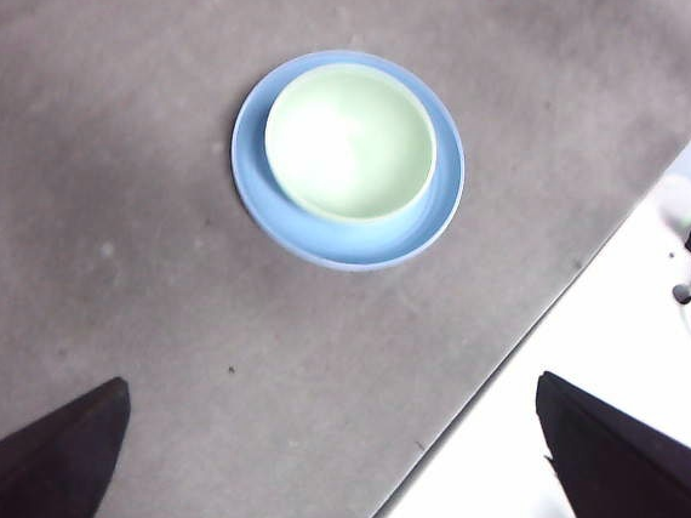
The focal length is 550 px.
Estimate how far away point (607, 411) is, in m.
0.101
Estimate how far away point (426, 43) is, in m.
0.548
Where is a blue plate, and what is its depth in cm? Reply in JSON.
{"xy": [330, 244], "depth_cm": 46.3}
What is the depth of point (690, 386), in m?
0.486
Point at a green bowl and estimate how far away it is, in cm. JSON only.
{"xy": [348, 136], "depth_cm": 49.4}
